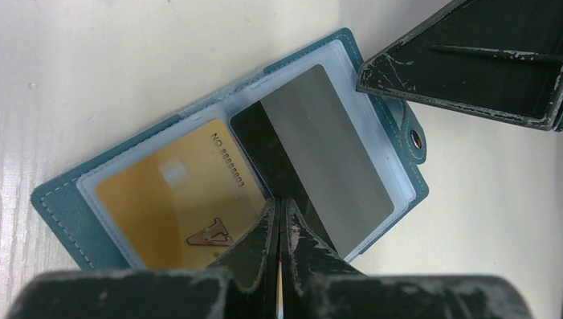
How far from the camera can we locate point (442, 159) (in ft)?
0.71

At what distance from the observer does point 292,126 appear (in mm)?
156

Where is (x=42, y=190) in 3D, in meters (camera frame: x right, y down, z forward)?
(-0.080, 0.011, 0.117)

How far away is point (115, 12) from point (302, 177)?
0.327ft

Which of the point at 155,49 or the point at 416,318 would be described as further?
the point at 155,49

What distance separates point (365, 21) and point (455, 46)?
0.06m

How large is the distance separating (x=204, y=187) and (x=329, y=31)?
10.3 centimetres

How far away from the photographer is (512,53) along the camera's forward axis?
0.419ft

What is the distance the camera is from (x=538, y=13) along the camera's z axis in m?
0.12

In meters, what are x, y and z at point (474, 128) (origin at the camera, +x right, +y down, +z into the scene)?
(0.131, -0.021, 0.232)

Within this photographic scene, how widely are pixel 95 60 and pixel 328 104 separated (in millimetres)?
99

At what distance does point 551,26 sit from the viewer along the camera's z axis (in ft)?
0.40

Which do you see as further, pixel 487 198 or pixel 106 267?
pixel 487 198

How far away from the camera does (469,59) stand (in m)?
0.14

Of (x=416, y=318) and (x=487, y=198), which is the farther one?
(x=487, y=198)

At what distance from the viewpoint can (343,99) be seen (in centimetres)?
17.1

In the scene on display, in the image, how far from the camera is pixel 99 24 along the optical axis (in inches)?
5.10

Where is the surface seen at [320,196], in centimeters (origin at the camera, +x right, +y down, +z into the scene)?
(1.8, 1.7, 16.1)

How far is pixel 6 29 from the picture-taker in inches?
4.59

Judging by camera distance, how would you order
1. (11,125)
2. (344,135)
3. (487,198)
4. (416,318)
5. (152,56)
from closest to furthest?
(416,318) < (11,125) < (152,56) < (344,135) < (487,198)

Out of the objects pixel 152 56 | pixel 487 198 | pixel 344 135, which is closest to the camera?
pixel 152 56

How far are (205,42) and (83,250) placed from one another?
0.09 meters

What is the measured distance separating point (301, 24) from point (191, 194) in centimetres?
9.8
